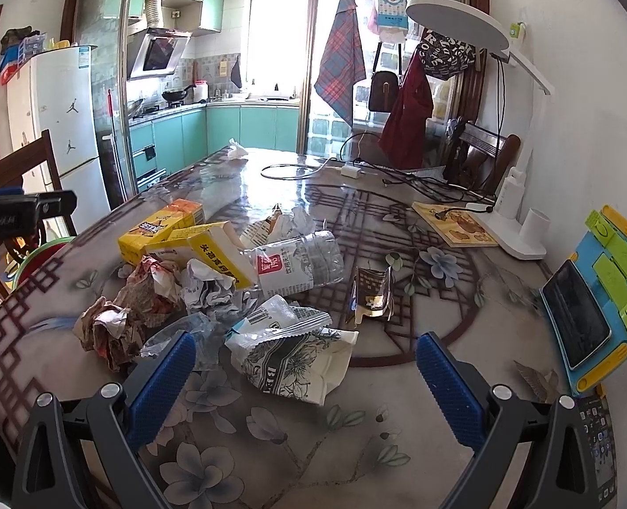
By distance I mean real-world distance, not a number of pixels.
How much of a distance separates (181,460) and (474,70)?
1.34 metres

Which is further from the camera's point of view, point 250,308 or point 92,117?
point 92,117

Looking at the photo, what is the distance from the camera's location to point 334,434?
0.17 metres

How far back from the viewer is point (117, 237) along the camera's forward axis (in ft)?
1.18

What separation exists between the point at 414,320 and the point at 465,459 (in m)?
0.16

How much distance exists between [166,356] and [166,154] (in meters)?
2.60

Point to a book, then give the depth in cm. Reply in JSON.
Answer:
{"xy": [459, 227], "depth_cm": 46.8}

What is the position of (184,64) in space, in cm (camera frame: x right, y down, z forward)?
(-156.8, -236.3, 245.5)

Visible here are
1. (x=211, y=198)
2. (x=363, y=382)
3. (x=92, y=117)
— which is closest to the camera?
(x=363, y=382)

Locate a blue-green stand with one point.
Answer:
(609, 314)

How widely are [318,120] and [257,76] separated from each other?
220.5 cm

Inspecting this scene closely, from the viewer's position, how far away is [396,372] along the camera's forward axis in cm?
22.5

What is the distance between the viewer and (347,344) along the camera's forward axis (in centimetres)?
20.0

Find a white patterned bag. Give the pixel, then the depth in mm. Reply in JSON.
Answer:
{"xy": [301, 359], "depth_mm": 208}

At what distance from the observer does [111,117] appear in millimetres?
1146

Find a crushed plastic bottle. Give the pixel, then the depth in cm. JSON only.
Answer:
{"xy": [296, 264], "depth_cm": 25.8}

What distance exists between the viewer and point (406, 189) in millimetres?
610

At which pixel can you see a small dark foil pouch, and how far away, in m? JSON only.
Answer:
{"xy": [371, 295], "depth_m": 0.281}

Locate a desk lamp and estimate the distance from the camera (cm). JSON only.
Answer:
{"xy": [519, 231], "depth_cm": 46.9}

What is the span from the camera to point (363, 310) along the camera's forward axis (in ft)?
0.87

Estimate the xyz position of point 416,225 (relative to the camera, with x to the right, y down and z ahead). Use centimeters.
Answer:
(18.7, -5.3, 46.7)

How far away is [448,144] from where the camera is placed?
3.229 ft

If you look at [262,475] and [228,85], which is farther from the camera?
[228,85]
